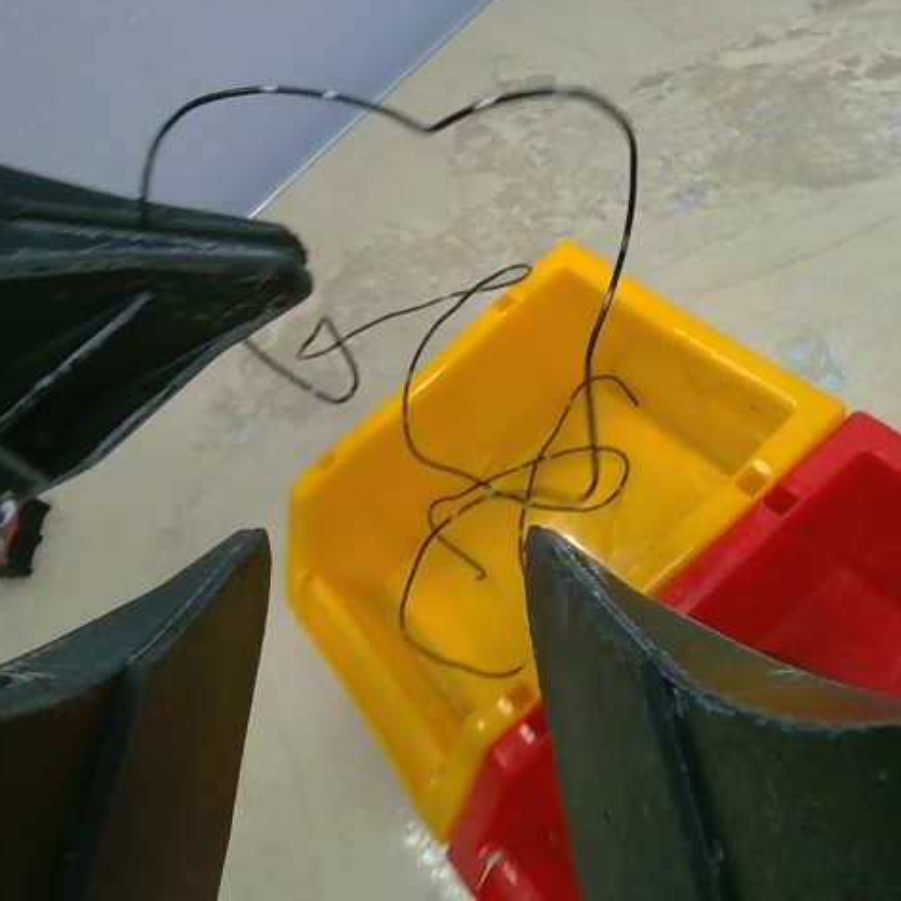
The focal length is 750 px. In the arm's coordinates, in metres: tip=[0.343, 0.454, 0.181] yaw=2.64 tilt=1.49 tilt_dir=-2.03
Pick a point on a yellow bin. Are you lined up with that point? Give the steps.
Yellow bin: at (720, 423)
Where the gripper would land if lowered vertically: (582, 735)
Offset right in the image ≈ 0.071 m
Offset up in the image ≈ 0.088 m
Image right, in the arm's axes = (cos(yaw), sin(yaw)) = (cos(2.64), sin(2.64)) = (-0.877, 0.481)
Image up, in the arm's axes = (-sin(yaw), cos(yaw)) = (-0.481, -0.877)
Move = offset right * image right + offset up * image up = 0.071 * (-0.877, 0.481) + 0.088 * (-0.481, -0.877) = (-0.105, -0.043) m
Target = tip + move = (0.343, 0.454) + (-0.105, -0.043) = (0.238, 0.411) m
Distance to move = sqrt((-0.105)^2 + (-0.043)^2) = 0.113 m
Lined up (within 0.02 m)? 0.113 >= 0.02, so no
